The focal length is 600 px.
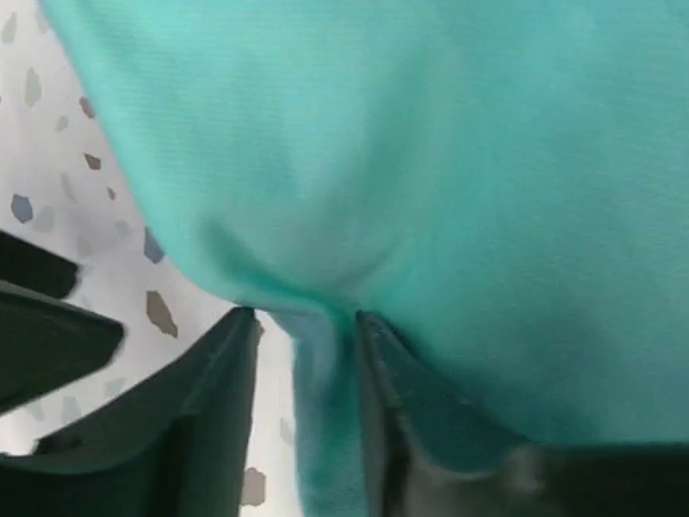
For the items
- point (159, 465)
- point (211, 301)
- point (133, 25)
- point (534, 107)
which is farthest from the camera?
point (211, 301)

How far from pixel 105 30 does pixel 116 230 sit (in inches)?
3.89

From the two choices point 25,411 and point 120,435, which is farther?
point 25,411

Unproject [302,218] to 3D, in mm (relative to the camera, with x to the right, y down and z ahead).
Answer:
(-9, -9, 134)

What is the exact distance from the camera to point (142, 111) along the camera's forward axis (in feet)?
0.438

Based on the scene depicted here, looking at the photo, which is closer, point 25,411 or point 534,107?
point 534,107

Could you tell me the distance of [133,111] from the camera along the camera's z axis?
0.134 meters

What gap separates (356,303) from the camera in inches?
5.68

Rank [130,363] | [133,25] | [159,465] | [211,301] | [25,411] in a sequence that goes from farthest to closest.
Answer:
[25,411]
[130,363]
[211,301]
[133,25]
[159,465]

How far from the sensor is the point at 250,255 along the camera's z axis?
5.44 inches

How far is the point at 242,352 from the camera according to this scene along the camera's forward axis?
0.134 meters

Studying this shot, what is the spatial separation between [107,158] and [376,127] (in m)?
0.130

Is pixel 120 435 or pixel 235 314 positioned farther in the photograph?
pixel 235 314

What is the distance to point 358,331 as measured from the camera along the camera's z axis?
0.135m

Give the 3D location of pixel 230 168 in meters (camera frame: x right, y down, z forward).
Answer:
(-0.026, -0.020, 0.133)

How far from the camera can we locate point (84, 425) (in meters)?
0.080

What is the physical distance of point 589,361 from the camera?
0.372 feet

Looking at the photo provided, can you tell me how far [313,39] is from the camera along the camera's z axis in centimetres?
12.9

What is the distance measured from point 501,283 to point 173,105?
0.081 m

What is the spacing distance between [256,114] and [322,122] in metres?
0.015

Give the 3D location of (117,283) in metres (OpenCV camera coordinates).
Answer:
(-0.084, 0.009, 0.223)

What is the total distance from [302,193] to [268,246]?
0.048ft

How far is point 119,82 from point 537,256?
0.325ft
